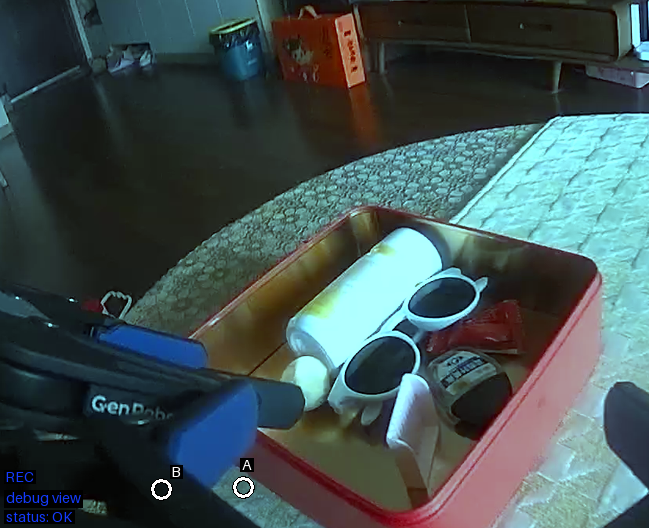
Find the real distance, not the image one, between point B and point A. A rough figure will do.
25 centimeters
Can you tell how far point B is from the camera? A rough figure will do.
7 centimeters
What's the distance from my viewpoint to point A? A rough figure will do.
31 centimeters
